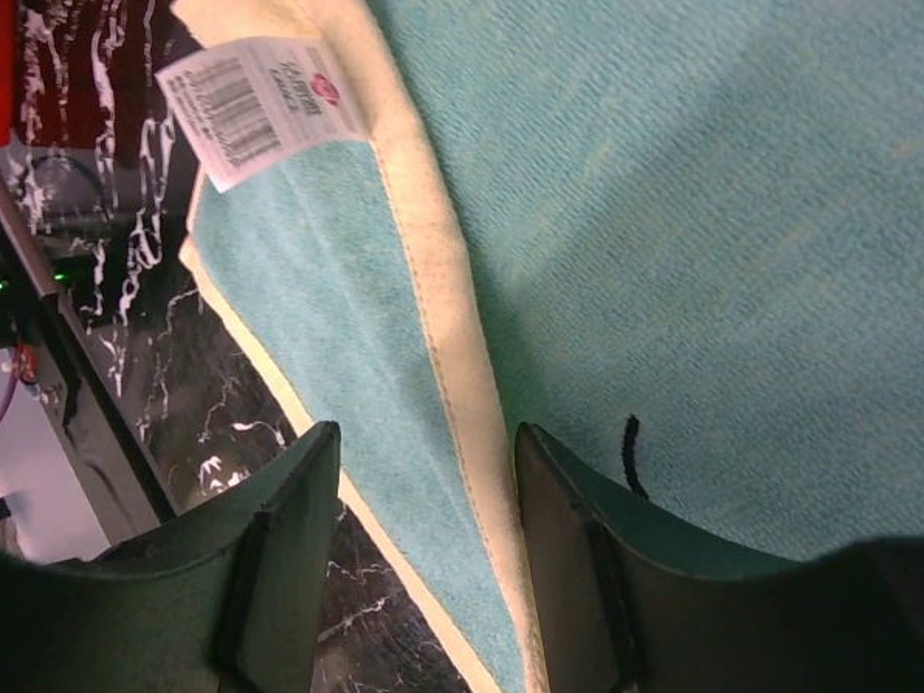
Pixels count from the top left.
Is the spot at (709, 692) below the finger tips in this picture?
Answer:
Yes.
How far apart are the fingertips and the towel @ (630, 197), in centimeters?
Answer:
Approx. 7.1 centimeters.
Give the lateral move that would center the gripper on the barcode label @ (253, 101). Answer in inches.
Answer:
Left by 1.6 inches.
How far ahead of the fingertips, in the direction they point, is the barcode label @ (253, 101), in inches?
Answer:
Approx. 2.2 inches.
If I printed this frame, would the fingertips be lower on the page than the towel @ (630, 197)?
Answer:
Yes.
